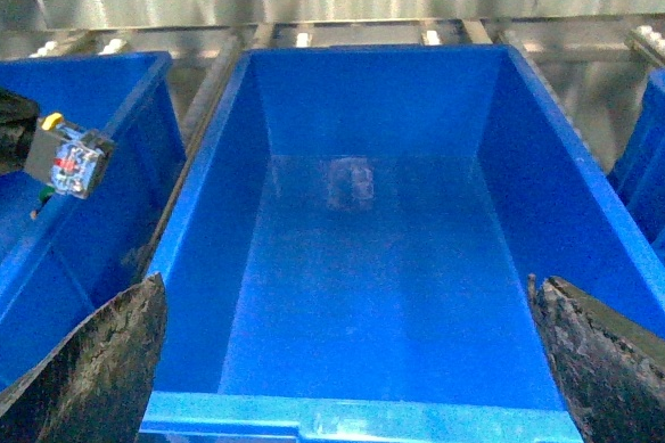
**how far is the held button located at (67, 162) off the gripper centerline, left or right?**
0.136 m left.

**How far off is the held button located at (67, 162) from whoever took this picture?**
0.237 m.

